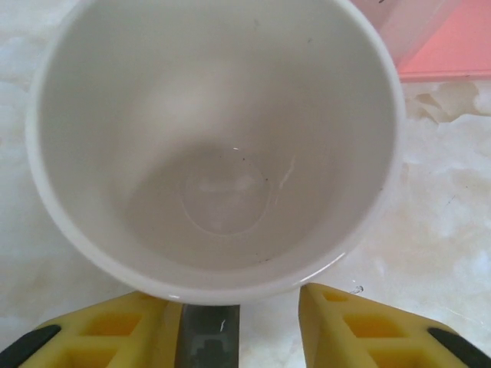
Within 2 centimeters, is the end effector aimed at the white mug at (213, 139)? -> Nope
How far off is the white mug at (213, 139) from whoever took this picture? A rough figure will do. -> About 15 centimeters
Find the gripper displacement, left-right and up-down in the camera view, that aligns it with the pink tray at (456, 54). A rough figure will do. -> Right 13 centimeters, up 6 centimeters
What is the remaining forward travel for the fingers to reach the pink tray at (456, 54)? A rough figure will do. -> About 14 centimeters
